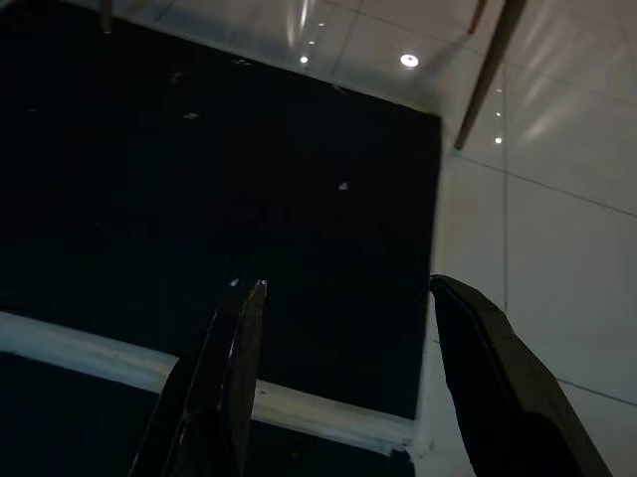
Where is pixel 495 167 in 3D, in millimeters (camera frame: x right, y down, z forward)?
(480, -179, 1096)

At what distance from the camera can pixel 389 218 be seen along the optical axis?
94.0 centimetres

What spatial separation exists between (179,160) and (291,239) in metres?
0.324

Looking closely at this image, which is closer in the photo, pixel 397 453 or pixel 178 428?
pixel 178 428

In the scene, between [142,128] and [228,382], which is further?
[142,128]

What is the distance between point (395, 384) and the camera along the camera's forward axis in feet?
2.487

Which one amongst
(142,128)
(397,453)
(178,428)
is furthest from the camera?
(142,128)

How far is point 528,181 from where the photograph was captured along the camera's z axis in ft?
3.578

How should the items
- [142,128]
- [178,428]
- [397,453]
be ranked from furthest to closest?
[142,128] > [397,453] > [178,428]

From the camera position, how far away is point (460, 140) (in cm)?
109.1

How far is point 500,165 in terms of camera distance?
110.5 cm

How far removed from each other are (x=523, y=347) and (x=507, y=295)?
901 mm

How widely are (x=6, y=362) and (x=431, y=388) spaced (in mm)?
751

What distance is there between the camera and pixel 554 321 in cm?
87.2

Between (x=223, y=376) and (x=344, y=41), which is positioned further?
(x=344, y=41)

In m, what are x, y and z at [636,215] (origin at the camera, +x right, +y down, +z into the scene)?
(0.860, -0.048, 1.087)

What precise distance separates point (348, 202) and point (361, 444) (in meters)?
0.505

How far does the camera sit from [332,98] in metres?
1.128

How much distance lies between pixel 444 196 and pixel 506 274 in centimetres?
23.8

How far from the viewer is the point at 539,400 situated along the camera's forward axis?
67mm

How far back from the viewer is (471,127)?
1.060 metres

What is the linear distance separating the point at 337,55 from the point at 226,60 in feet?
1.125

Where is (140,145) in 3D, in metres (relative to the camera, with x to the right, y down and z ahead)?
(-0.415, -0.203, 0.932)
